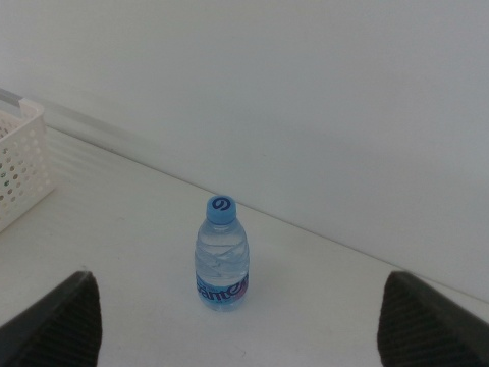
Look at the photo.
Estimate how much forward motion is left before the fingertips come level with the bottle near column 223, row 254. approximately 345 millimeters
